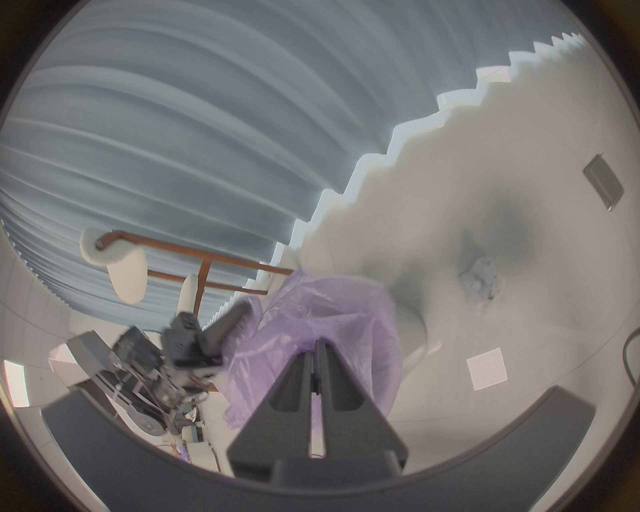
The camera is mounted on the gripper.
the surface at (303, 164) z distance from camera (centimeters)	51.4
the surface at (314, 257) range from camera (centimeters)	74.3
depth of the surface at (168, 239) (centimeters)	64.1
